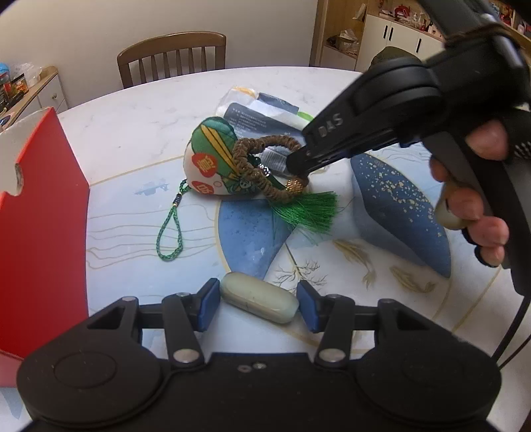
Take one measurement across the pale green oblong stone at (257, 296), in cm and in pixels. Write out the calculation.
Actual span ≈ 2.2 cm
Edges: (252, 312), (264, 281)
Apparent span = √((264 - 252)² + (312 - 281)²) = 33 px
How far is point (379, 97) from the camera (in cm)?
8.0
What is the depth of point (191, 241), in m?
0.194
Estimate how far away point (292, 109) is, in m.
0.221
